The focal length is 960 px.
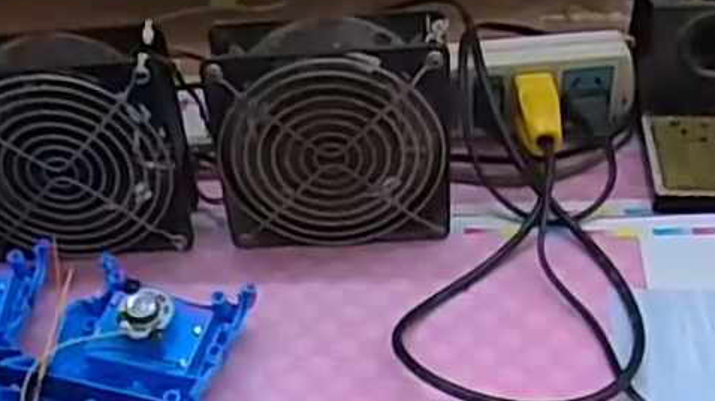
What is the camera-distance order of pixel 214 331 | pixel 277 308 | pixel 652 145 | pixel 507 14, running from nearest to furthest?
pixel 214 331
pixel 277 308
pixel 652 145
pixel 507 14

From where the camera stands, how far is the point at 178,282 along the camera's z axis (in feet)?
1.675

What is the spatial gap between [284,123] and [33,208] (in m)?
0.144

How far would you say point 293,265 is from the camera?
52.2 centimetres

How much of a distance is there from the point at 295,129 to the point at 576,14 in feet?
0.965

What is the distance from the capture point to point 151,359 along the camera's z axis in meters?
0.431

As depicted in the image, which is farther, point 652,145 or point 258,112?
point 652,145

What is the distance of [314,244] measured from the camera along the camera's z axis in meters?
0.532

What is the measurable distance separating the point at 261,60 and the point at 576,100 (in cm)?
20.3

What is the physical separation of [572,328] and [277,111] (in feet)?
0.584

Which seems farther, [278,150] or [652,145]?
[652,145]

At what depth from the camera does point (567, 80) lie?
57.0cm

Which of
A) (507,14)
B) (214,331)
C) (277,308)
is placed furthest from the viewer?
(507,14)

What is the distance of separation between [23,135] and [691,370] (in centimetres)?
34.1

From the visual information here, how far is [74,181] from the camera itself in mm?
495

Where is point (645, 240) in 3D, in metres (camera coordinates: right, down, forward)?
(0.152, 0.021, 0.512)

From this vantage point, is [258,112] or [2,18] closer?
[258,112]

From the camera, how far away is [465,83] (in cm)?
56.1

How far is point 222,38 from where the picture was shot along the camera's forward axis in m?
0.485

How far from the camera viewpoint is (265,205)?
1.666ft

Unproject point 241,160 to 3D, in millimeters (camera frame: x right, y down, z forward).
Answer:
(-59, -20, 488)

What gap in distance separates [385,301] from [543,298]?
0.080m

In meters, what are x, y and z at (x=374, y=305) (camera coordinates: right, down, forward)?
(0.009, 0.054, 0.487)
